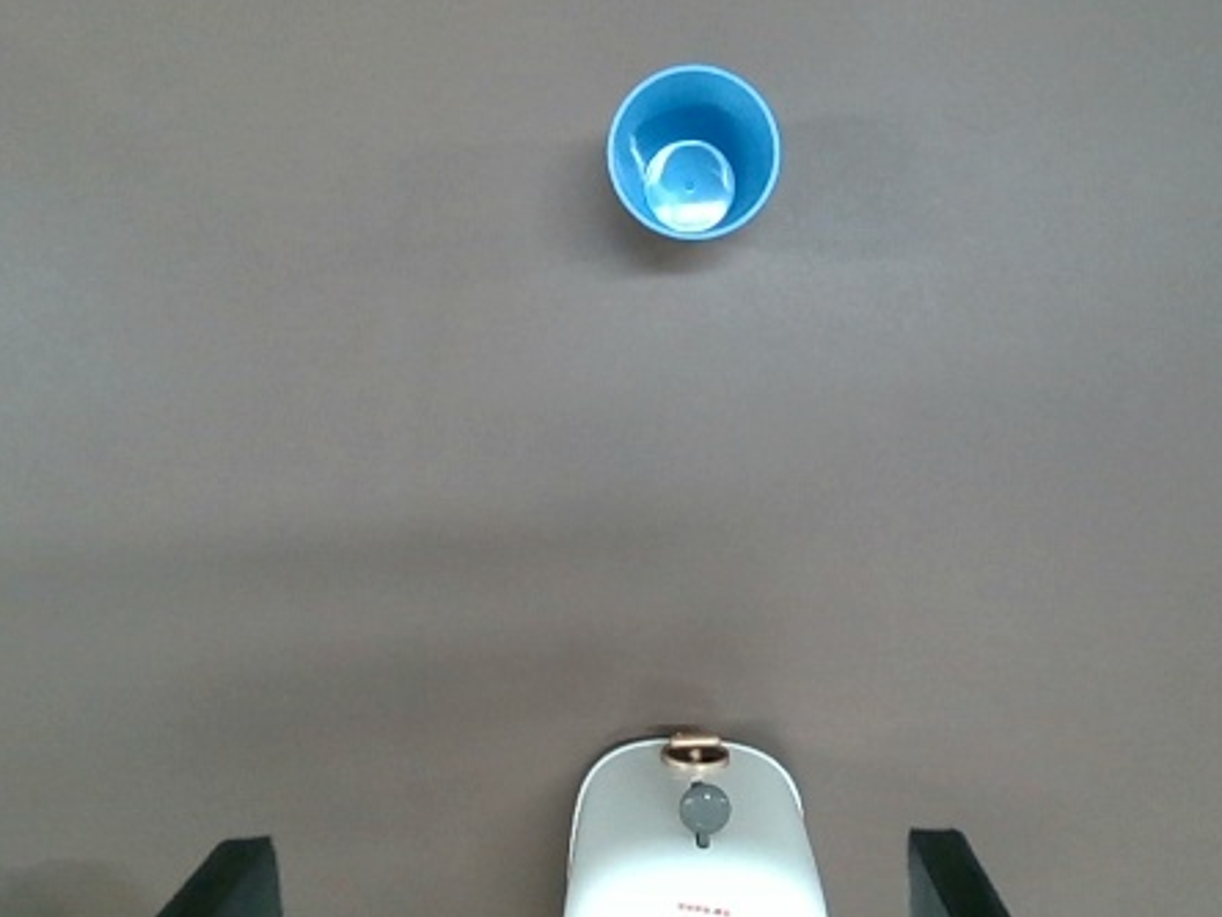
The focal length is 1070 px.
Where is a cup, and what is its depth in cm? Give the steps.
Location: (692, 136)
Edge pixels: (609, 152), (780, 152)
Span in pixels = 780 - 609 = 171 px
Physical span ≈ 8.8 cm
Depth = focal length × physical span / span in pixels = 1070 × 8.8 / 171 = 55.1 cm
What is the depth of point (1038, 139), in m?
0.613
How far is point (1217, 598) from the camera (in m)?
0.642
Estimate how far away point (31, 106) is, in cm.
62.0
